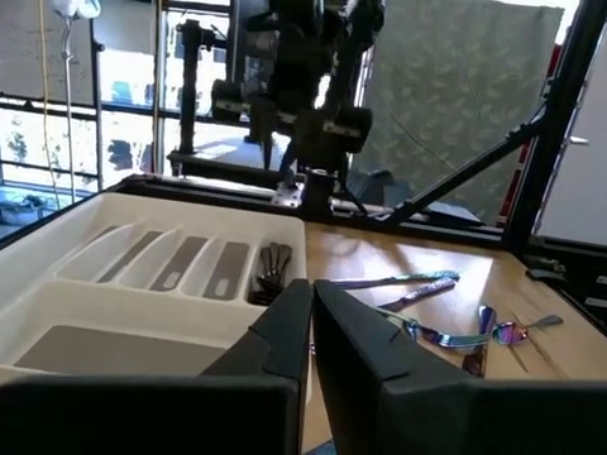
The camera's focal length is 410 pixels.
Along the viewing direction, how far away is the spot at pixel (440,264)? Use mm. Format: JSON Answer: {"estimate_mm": 675}
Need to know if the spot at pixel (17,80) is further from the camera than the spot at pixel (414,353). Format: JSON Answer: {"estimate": true}
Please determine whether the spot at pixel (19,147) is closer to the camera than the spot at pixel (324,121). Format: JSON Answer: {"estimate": false}
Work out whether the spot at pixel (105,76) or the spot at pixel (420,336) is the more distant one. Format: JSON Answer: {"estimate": "spot at pixel (105,76)"}
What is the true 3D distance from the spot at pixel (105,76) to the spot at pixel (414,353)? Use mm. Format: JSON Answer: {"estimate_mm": 3449}
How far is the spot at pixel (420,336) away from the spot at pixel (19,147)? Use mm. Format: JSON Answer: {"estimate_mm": 3620}
